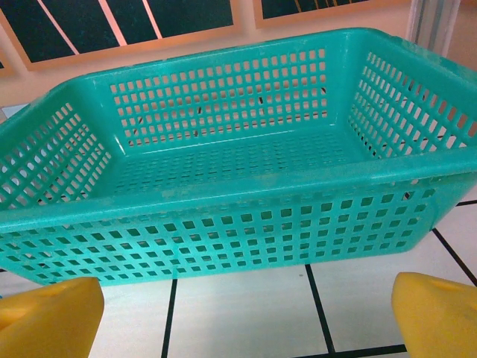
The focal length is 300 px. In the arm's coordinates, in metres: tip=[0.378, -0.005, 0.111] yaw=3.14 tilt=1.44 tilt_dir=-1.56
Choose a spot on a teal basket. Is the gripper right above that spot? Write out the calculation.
Teal basket: at (320, 147)
Going straight down, the gripper lands: below the image
Offset right in the image ≈ 0.078 m
Offset up in the image ≈ 0.233 m
Image right, in the arm's axes = (cos(yaw), sin(yaw)) = (cos(3.14), sin(3.14)) = (-1.000, 0.002)
Image up, in the arm's axes = (-sin(yaw), cos(yaw)) = (-0.002, -1.000)
Move = offset right · image right + offset up · image up = 0.078 · (-1.000, 0.002) + 0.233 · (-0.002, -1.000) = (-0.078, -0.233) m
Goal = tip + move = (0.378, -0.005) + (-0.078, -0.233) = (0.300, -0.238) m
Length of the move = √((-0.078)² + (-0.233)²) = 0.246 m
Lined up (within 0.02 m)? 0.246 ≥ 0.02, so no
